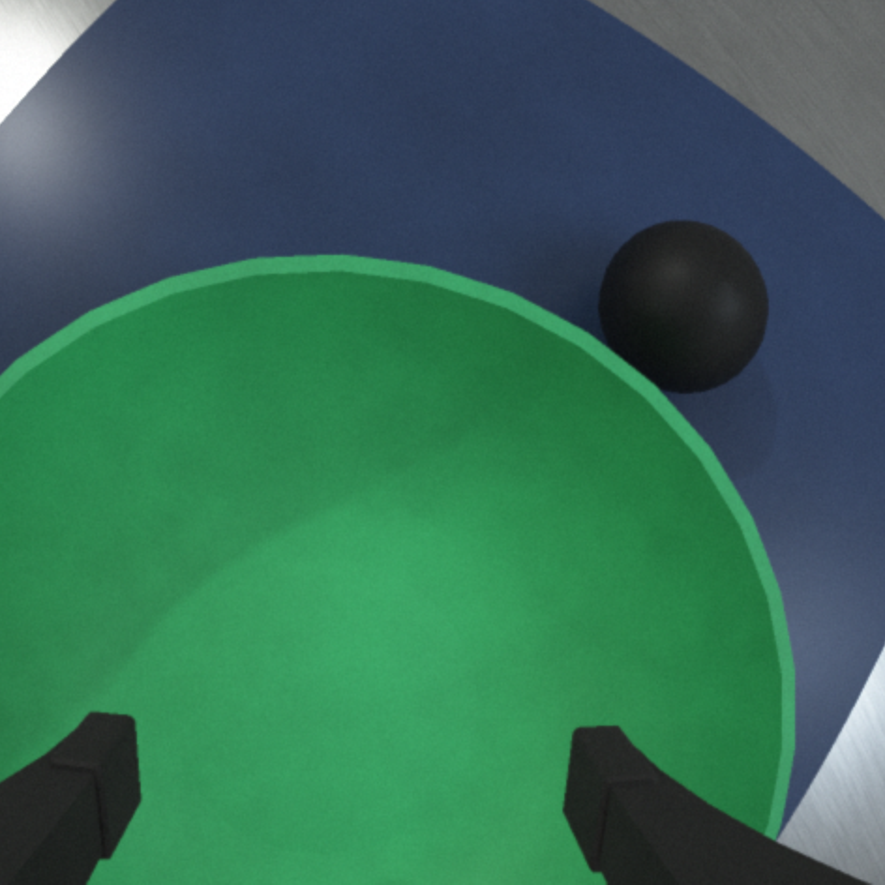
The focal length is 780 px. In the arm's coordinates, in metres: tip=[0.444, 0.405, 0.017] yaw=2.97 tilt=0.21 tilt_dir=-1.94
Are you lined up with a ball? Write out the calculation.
Ball: at (683, 306)
Where the gripper would land: (340, 680)
Offset right in the picture: about 0.067 m
Offset up in the picture: about 0.079 m
Picture right, in the arm's axes = (cos(yaw), sin(yaw)) = (cos(2.97), sin(2.97)) = (-0.985, 0.171)
Picture up, in the arm's axes = (-sin(yaw), cos(yaw)) = (-0.171, -0.985)
Move = offset right * picture right + offset up * picture up = 0.067 * (-0.985, 0.171) + 0.079 * (-0.171, -0.985) = (-0.080, -0.066) m
New position = tip + move = (0.444, 0.405) + (-0.080, -0.066) = (0.364, 0.339) m
Length of the move = sqrt((-0.080)^2 + (-0.066)^2) = 0.104 m
Lined up (within 0.02 m)? 0.104 >= 0.02, so no
